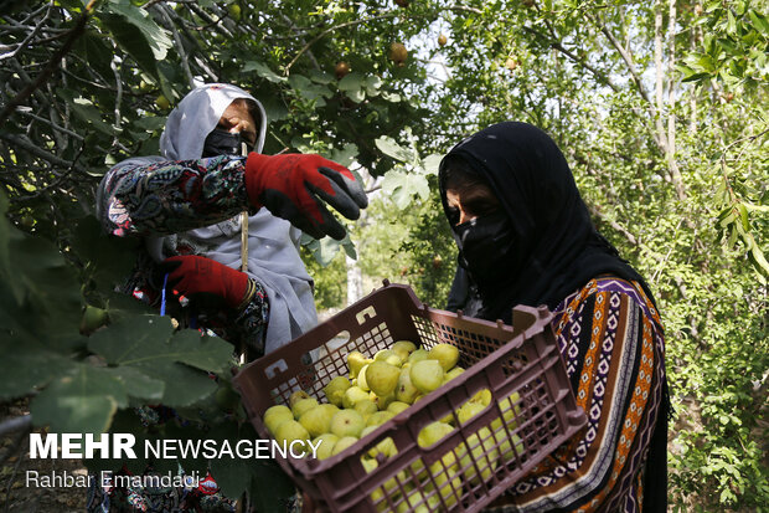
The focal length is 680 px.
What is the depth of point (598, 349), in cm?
120.6
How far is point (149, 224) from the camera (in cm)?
128.9
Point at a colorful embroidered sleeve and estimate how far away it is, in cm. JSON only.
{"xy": [171, 195], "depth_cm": 126.6}
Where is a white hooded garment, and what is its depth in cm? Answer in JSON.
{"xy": [227, 232], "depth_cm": 176.4}
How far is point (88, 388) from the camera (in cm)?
78.8
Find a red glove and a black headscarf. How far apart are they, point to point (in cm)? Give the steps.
Red glove: pixel (304, 190), depth ≈ 116.6 cm
Black headscarf: pixel (537, 219), depth ≈ 148.8 cm
Gap in the image plane ≈ 47.5 cm
Depth gap = 148.8 - 116.6 = 32.2 cm
Straight-line distance = √(gap in the image plane² + depth gap²) = √(47.5² + 32.2²) = 57.4 cm
